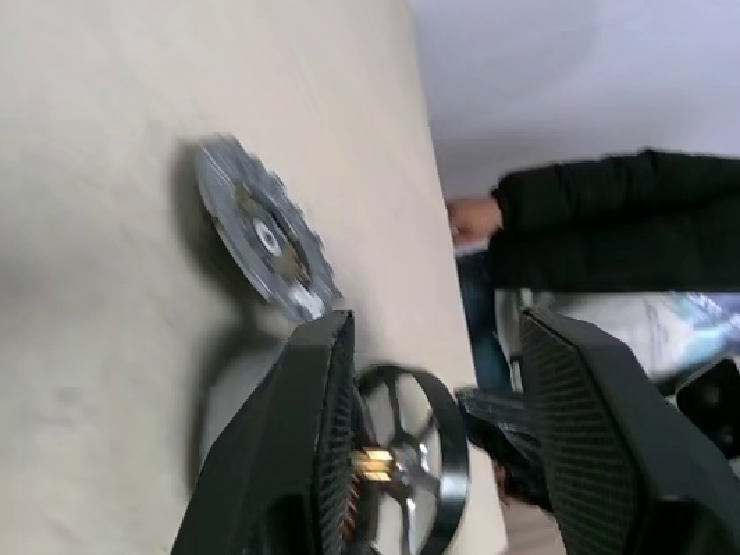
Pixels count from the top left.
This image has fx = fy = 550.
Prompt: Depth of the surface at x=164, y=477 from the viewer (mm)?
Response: 160 mm.

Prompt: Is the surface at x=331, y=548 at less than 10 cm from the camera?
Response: Yes.

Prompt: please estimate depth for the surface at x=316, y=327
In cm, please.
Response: 9.5 cm.

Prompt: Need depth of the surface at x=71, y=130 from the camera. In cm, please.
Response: 16.2 cm.

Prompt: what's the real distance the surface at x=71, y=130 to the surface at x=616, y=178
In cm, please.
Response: 92.0 cm.

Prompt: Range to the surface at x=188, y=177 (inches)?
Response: 8.2 in.

